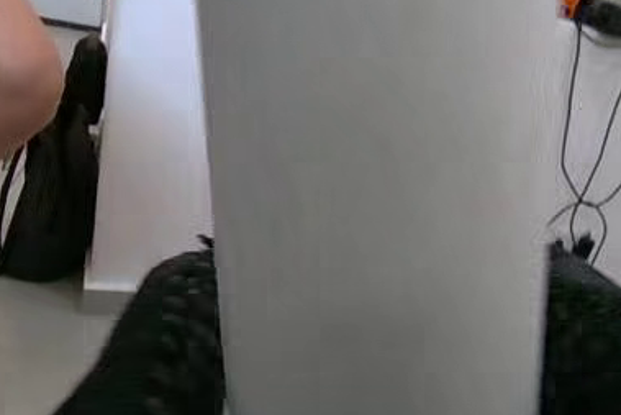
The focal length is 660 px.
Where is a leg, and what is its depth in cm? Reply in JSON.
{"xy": [377, 225], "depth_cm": 5.9}
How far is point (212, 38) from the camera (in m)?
0.061
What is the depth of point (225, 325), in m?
0.067
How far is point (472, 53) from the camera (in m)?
0.057
